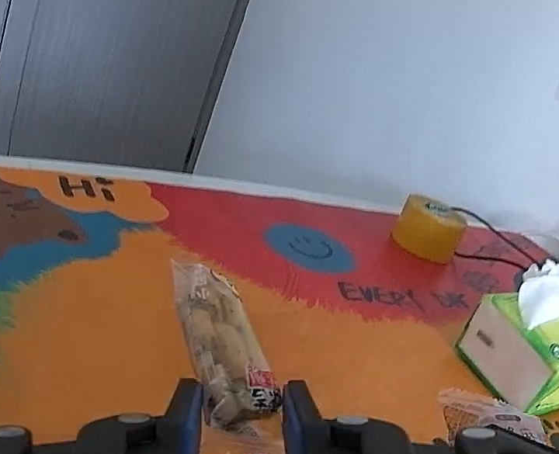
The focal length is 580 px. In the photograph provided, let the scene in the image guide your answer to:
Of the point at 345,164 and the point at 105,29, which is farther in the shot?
the point at 105,29

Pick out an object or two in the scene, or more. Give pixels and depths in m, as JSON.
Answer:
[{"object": "bright orange table mat", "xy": [95, 329], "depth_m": 0.342}, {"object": "green tissue box", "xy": [538, 352], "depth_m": 0.401}, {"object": "yellow tape roll", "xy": [433, 228], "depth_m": 0.630}]

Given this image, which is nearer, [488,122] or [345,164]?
[488,122]

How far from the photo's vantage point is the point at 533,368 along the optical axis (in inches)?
15.85

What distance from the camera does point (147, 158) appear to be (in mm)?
2096

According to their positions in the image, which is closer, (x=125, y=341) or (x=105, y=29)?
(x=125, y=341)

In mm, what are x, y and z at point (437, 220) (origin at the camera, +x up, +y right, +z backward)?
(9, 175, -628)

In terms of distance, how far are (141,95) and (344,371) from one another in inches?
68.59

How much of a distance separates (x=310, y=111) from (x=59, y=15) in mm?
872

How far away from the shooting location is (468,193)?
3.574 ft

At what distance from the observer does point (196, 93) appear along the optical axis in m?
2.047

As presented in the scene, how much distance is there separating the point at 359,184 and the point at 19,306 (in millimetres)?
1108

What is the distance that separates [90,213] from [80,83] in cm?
152.4

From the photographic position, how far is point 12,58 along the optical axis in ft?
5.465

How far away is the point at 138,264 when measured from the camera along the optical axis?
42.8 centimetres

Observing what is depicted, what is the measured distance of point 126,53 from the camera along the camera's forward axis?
6.065 feet

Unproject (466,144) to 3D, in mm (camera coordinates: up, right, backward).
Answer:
(165, 370, -1101)

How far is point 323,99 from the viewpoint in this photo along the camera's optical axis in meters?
1.519
